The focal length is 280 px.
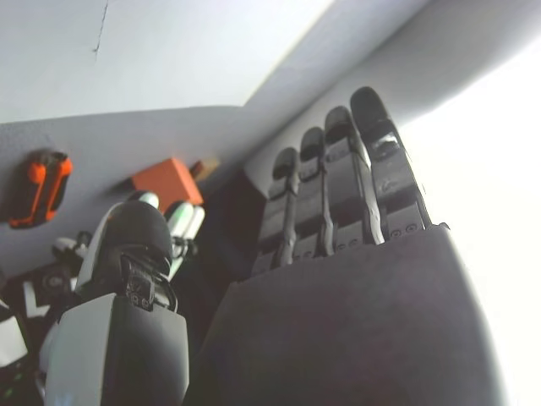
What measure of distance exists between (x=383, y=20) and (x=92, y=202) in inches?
16.35

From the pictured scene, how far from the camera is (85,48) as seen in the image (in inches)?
5.57

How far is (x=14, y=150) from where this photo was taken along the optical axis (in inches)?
7.66

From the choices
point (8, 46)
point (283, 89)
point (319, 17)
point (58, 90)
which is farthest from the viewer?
point (283, 89)

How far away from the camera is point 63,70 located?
0.147m

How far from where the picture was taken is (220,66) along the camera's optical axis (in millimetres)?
216

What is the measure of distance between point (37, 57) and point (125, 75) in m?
0.050

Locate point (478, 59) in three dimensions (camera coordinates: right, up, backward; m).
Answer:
(0.196, 0.163, -0.285)

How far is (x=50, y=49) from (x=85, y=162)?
15.8 centimetres

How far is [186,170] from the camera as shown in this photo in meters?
0.417

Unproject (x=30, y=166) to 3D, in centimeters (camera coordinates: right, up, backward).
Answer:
(-20.7, 4.0, -21.8)

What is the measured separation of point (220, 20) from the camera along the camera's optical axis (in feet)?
0.560

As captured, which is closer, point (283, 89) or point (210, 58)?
point (210, 58)

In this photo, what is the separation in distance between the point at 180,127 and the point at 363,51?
232 millimetres

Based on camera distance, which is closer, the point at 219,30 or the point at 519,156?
the point at 219,30

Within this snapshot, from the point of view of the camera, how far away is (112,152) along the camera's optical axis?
27.2 centimetres

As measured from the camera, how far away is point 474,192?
14.98 inches

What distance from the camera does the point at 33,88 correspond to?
148 mm

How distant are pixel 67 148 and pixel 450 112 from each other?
0.394 m

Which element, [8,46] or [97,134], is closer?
[8,46]

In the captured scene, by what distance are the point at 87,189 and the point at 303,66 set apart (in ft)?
0.931

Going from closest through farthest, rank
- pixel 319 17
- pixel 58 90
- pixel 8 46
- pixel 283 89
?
pixel 8 46
pixel 58 90
pixel 319 17
pixel 283 89

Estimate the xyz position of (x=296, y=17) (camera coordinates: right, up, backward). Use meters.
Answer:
(0.005, 0.148, -0.206)
